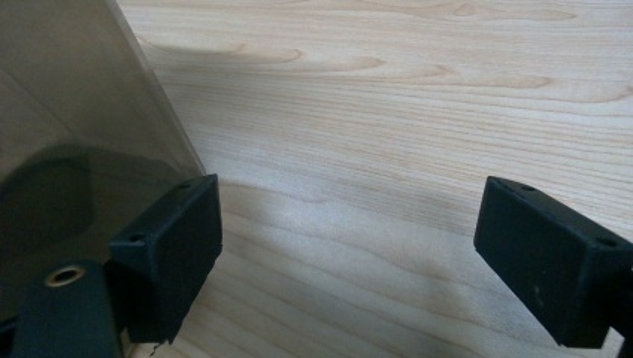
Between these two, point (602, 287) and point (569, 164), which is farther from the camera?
point (569, 164)

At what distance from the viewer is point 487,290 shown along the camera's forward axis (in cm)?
11.1

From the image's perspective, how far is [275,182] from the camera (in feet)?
0.486

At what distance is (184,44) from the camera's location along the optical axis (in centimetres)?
22.4

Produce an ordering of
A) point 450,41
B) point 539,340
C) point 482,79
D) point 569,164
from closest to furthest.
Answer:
1. point 539,340
2. point 569,164
3. point 482,79
4. point 450,41

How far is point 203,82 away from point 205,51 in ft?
0.108

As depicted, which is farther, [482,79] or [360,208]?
[482,79]

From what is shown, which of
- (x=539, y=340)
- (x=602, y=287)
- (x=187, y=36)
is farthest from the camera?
(x=187, y=36)

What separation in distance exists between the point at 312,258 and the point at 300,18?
0.170 meters

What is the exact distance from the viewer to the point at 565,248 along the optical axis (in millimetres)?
66

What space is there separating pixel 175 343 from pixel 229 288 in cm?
2.6

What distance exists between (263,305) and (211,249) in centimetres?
4.1

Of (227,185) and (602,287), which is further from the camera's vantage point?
(227,185)

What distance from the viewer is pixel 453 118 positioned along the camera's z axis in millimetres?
154

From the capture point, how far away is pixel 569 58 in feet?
0.540

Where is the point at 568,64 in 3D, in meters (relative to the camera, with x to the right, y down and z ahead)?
(0.127, -0.058, 0.163)

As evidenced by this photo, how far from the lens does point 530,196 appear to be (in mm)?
80

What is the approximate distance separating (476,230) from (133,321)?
10.0 centimetres

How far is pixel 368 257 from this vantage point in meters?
0.123

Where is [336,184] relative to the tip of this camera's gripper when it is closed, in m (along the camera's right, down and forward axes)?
(0.000, -0.004, 0.031)

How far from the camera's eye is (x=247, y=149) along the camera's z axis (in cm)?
16.2

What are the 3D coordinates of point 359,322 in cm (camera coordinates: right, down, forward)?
(1.5, 5.0, 11.1)

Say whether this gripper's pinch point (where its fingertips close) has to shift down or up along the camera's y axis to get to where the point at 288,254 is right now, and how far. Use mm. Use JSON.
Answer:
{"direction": "down", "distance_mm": 23}

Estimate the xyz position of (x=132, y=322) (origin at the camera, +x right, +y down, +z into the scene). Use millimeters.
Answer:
(-37, 29, 66)

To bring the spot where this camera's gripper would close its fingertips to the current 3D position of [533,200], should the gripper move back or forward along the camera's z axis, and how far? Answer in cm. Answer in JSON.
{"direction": "back", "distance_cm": 3.5}

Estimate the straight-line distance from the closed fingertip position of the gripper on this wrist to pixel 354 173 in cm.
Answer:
3.5
